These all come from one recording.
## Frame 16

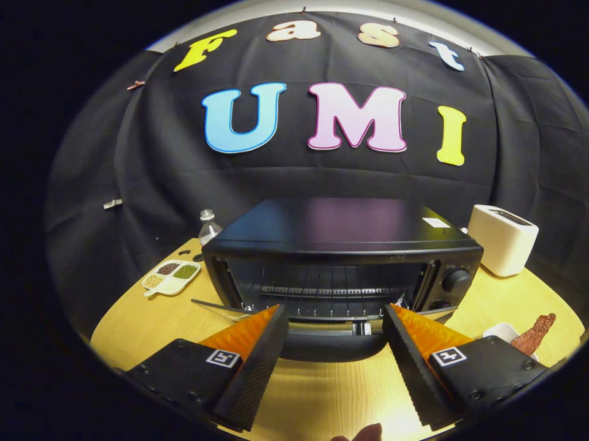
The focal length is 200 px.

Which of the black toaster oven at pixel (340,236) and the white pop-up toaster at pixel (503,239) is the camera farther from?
white pop-up toaster
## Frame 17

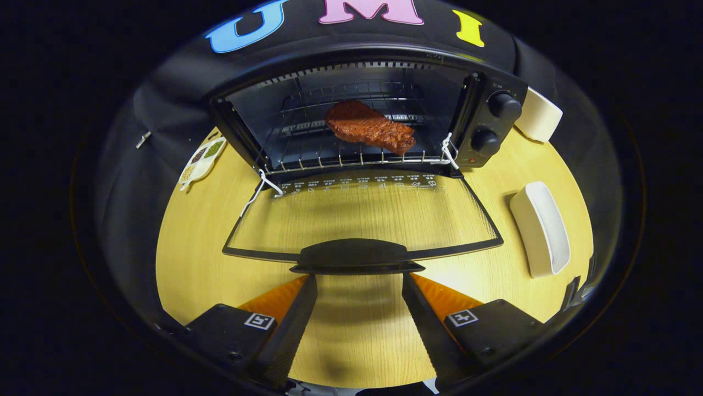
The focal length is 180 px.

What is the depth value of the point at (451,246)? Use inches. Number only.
7.0
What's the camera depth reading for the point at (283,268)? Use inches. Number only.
7.6
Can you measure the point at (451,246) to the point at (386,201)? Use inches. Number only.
4.0
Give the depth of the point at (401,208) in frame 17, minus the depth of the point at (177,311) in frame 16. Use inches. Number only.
-4.1
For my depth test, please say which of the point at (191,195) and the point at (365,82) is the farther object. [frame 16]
point at (191,195)
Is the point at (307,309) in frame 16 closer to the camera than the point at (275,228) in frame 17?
No
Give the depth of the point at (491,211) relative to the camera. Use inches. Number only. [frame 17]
7.9
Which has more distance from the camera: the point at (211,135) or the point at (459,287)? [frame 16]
point at (211,135)
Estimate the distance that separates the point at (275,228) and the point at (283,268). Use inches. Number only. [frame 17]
2.5
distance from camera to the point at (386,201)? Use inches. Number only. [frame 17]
8.7
